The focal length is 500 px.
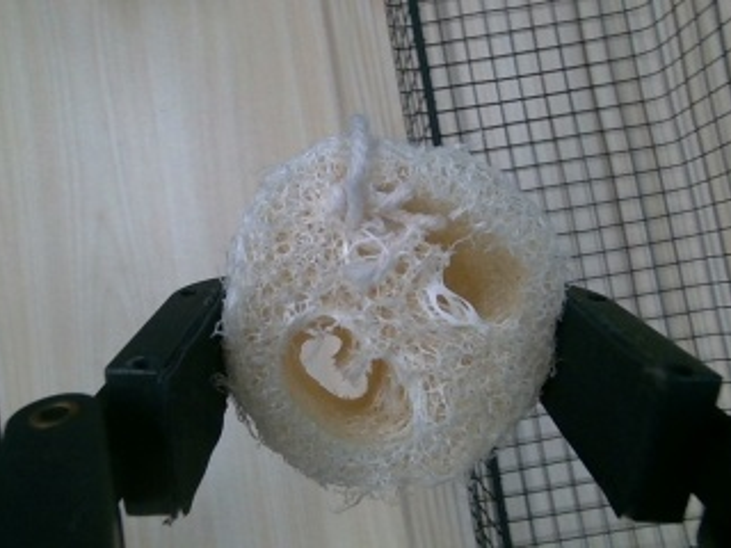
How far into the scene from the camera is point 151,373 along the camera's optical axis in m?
0.061

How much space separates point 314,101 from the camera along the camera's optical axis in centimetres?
27.6

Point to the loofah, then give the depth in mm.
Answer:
[389, 352], 69 mm

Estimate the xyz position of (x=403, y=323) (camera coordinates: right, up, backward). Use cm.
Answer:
(0.5, -0.7, -6.8)

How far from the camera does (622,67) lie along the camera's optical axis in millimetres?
285

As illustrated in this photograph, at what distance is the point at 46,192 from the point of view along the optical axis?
0.265 m

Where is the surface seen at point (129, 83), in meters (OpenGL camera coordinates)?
(-0.134, 0.108, -0.272)

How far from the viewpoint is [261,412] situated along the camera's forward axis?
0.233 ft

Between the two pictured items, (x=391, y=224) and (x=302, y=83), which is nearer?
(x=391, y=224)

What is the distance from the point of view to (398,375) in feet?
0.230

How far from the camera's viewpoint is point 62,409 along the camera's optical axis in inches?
2.38

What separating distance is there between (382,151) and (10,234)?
11.05 inches

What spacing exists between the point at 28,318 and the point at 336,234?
0.267 metres

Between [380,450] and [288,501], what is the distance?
21.7cm

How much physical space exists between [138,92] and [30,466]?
0.270m

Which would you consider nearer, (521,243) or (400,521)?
(521,243)

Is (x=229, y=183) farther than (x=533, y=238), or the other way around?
(x=229, y=183)

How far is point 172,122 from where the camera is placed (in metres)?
0.272
